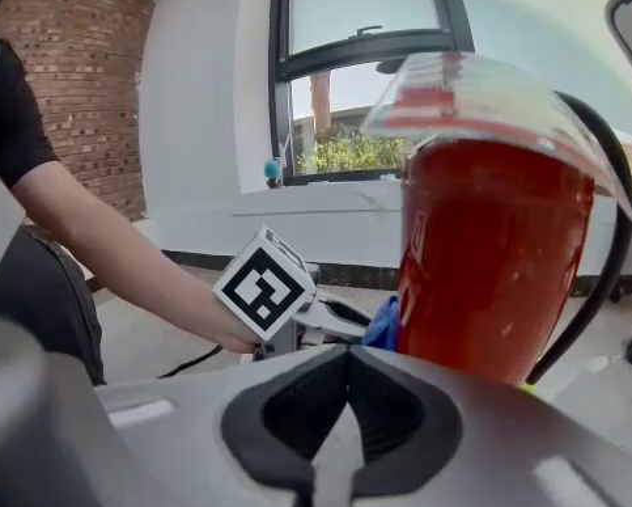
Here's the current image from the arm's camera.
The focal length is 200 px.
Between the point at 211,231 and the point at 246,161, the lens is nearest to the point at 246,161.
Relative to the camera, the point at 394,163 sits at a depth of eighty-five centimetres.
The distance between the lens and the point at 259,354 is twenty centimetres.
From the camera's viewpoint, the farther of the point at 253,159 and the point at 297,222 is the point at 253,159.
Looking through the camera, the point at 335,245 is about seventy-one centimetres away.
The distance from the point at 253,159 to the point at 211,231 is forty-three centimetres.
